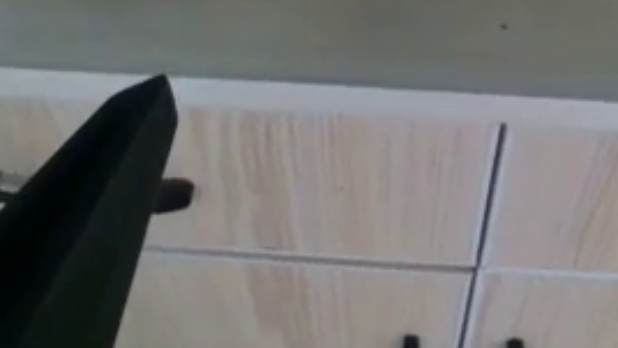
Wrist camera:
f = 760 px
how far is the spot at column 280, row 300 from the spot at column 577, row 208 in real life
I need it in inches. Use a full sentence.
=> Going straight from the spot at column 577, row 208 to the spot at column 280, row 300 covers 8.3 inches.
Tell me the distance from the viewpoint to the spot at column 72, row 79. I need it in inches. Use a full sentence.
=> The camera is separated from the spot at column 72, row 79 by 15.1 inches.
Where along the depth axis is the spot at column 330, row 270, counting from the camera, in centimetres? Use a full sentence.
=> The distance from the camera to the spot at column 330, row 270 is 47.2 centimetres.
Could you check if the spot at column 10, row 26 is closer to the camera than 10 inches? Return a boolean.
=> False
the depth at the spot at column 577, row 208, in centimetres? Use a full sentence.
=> The distance between the lens and the spot at column 577, row 208 is 39.3 centimetres.
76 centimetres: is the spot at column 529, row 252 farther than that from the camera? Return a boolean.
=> False
